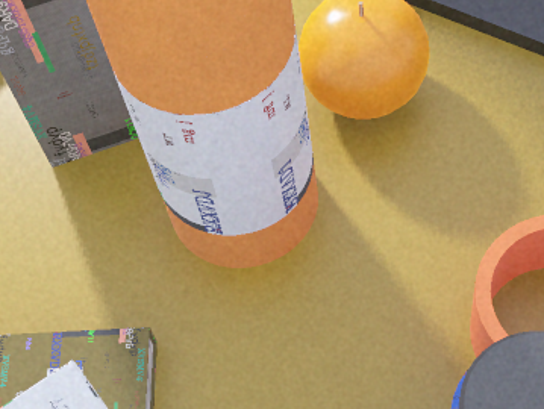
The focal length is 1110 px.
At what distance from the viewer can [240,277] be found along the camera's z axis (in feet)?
2.058

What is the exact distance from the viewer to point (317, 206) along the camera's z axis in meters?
0.644

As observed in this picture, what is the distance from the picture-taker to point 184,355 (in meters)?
0.607

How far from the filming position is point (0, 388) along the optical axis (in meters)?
0.586

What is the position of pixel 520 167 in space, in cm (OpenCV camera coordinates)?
(14.5, -2.2, 64.4)

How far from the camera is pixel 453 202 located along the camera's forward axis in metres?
0.637

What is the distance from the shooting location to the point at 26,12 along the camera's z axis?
56.3cm

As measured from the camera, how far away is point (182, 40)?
45.0cm

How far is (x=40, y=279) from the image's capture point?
640 mm

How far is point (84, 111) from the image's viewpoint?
0.642m
